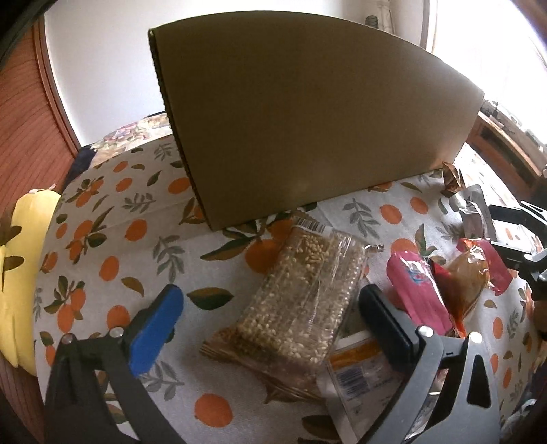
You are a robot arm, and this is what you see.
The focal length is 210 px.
> From where this photo was taken, how far away is the orange label @ (x=359, y=368)? Give it in centimetres.
8.5 centimetres
> What's the depth of the pink packet @ (x=416, y=290) in this frame? Give it in centimetres.
8.4 centimetres
> Please determine how far apart the surface at (x=253, y=375) and the pink packet @ (x=416, y=290) are. Give it in centimetres.
9.3 centimetres
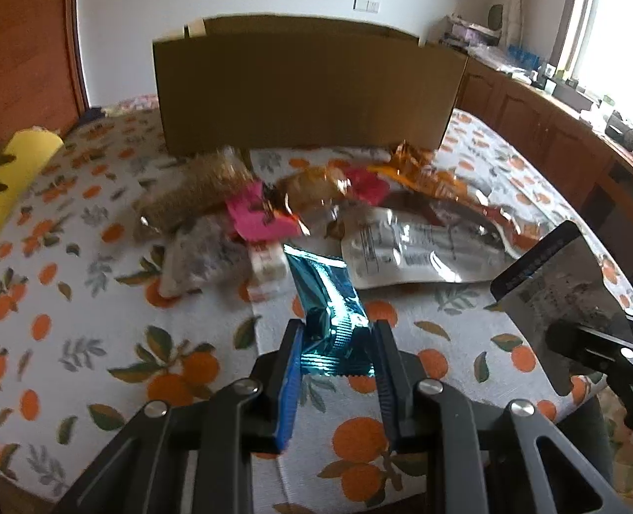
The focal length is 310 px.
> From where this photo was taken, how far away is the wooden cabinet @ (x=591, y=141)? Give it in centimetres.
80.3 centimetres
> What's the depth of the teal foil snack packet @ (x=326, y=299) in this frame? Give it in centimetres.
11.4 centimetres
> Please determine how far apart the open cardboard box @ (x=304, y=86) and the teal foil snack packet @ (x=326, y=299) are. Give it in centimetres.
19.7 centimetres
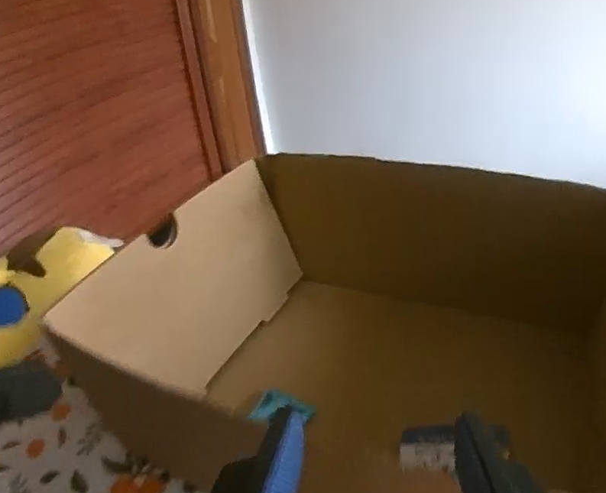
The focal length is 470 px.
> From where this photo was taken, how far away is the box @ (x=466, y=268)? Give it in centimetres.
34.5 centimetres
> What's the depth of the surface at (x=26, y=218) in this frame? Give it in centimetres.
78.1 centimetres
> Please determine how far apart the surface at (x=26, y=218) and the box @ (x=466, y=268) are. Give it in centimetres.
78.7 centimetres
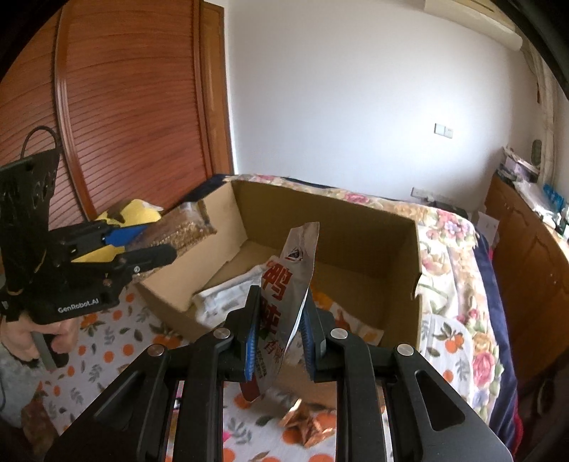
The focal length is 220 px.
> From where this photo was taken, how far away is the floral bed @ (x=458, y=255)? Give it in centimetres.
71.0 centimetres
> What's the depth of the silver pouch @ (x=288, y=284) in this frame? Give it in centimetres.
10.0 centimetres
> Please determine how far apart the silver pouch @ (x=288, y=284) and the floral bed @ (x=458, y=255) are. Give it in centimetres.
99.1 centimetres
